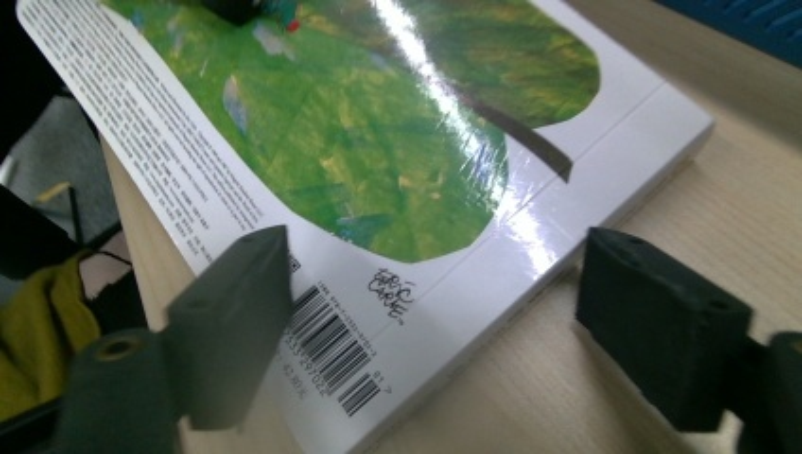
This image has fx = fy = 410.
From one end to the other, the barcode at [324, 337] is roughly 2.1 cm.
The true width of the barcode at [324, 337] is 1.0 cm.
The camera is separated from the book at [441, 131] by 10.0 cm.
